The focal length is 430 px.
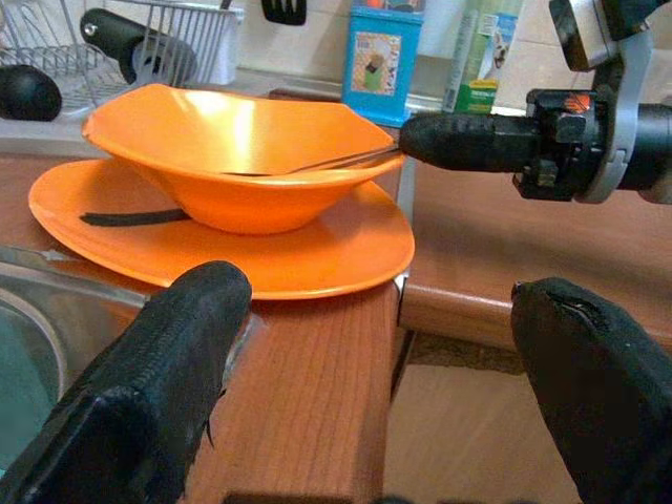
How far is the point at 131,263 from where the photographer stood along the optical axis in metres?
0.21

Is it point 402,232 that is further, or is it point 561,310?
point 402,232

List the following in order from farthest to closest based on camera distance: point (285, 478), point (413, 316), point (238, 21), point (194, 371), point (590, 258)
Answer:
point (238, 21), point (590, 258), point (413, 316), point (285, 478), point (194, 371)

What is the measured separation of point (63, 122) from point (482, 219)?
36.8cm

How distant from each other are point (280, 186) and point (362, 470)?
12.1cm

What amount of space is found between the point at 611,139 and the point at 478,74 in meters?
0.43

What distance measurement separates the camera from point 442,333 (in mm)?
267

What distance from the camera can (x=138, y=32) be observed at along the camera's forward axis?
1.758 feet

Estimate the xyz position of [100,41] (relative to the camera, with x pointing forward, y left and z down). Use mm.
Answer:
(538, 305, -269)

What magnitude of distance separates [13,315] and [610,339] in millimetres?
231

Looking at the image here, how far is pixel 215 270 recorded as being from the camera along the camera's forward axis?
9.2cm

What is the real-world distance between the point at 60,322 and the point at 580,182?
10.57 inches

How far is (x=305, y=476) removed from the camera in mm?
142

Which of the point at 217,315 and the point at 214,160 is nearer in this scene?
the point at 217,315

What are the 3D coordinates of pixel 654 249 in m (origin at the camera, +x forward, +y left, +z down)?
(0.340, -0.255, -0.002)

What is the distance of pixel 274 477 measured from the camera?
0.14 metres

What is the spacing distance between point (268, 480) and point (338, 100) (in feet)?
2.15

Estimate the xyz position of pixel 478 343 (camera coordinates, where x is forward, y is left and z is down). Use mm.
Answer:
(270, -89, 59)

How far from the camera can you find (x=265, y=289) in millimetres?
204

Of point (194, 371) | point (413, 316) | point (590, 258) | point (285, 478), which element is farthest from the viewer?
point (590, 258)

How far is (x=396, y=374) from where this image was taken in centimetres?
32.2

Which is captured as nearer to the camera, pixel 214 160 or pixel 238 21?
pixel 214 160

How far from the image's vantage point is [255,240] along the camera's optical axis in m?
0.26
